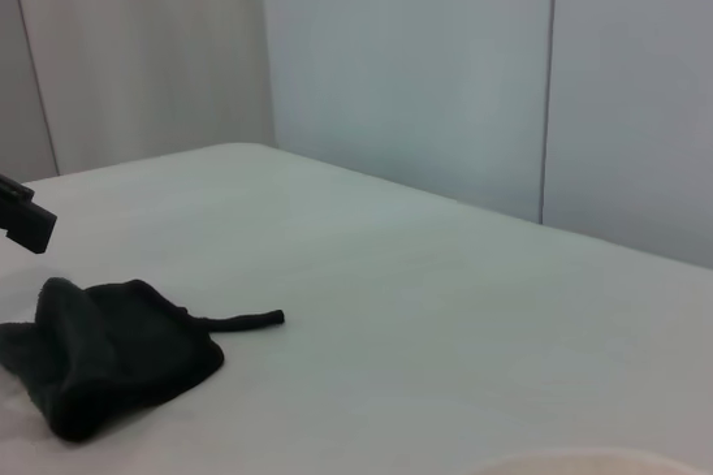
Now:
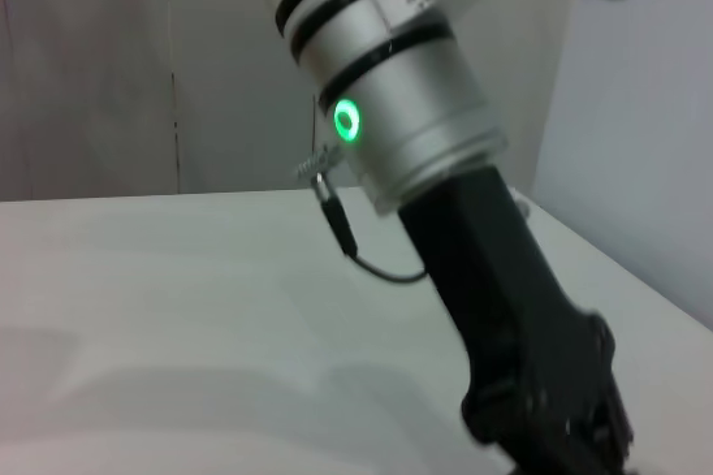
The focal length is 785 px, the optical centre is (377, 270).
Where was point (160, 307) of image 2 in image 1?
out of view
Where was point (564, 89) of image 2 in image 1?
[278, 37]
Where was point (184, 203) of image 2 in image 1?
out of view
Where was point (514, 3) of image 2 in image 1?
out of view
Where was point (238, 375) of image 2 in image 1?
out of view
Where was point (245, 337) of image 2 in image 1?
out of view
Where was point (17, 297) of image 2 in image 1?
out of view
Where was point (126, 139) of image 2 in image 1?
out of view
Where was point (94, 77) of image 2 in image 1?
out of view
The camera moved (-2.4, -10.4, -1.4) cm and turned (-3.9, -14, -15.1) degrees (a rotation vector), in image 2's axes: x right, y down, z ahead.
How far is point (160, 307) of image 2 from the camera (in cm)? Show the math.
Match in image 1: out of view, so can't triangulate
Depth ~ 54.3 cm
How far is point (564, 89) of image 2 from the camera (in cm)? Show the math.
Match in image 1: (278, 37)
Lens distortion: small
With the camera's turn undone = (278, 37) rotated by (3.9, 14, 15.1) degrees = (542, -17)
Parallax in y = -17 - 89 = -106 px
Pixels from centre = -17 - 270 = -287 px
Depth = (focal length * move down - pixels from centre * move ahead) / parallax = (785 * (-10.4) - (-287) * (-1.4)) / (-106) = (-8164 - 401.8) / (-106) = -8565.8 / (-106) = 80.8 cm
